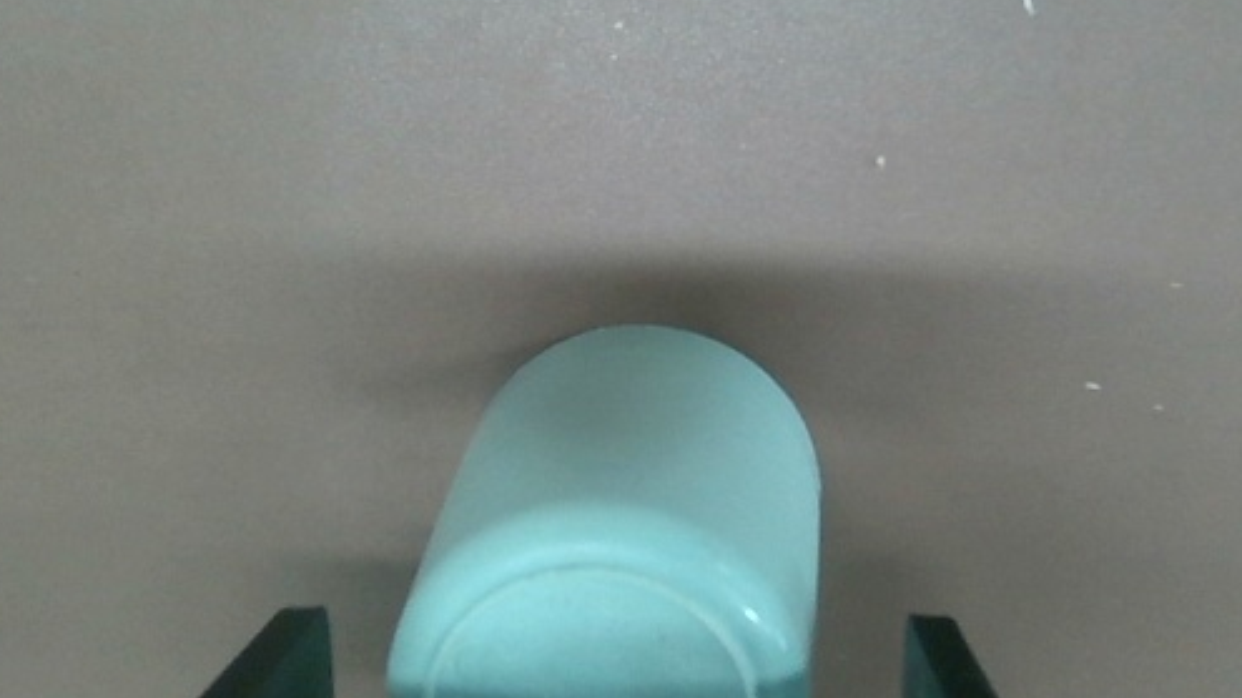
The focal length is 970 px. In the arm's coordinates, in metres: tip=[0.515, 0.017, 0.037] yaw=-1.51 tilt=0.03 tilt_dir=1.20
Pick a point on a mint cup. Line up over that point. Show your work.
Mint cup: at (613, 611)
Going straight down, the gripper lands at: (627, 638)
Error right in the image ≈ 0.001 m
Error up in the image ≈ 0.023 m
Image right, in the arm's axes = (cos(yaw), sin(yaw)) = (cos(-1.51), sin(-1.51)) = (0.061, -0.998)
Image up, in the arm's axes = (-sin(yaw), cos(yaw)) = (0.998, 0.061)
Move = error right × image right + error up × image up = 0.001 × (0.061, -0.998) + 0.023 × (0.998, 0.061) = (0.023, 0.000) m
Goal = tip + move = (0.515, 0.017) + (0.023, 0.000) = (0.538, 0.017) m
Distance to move = √(0.023² + 0.000²) = 0.023 m
Lined up before moving (within 0.02 m)? 0.023 ≥ 0.02, so no
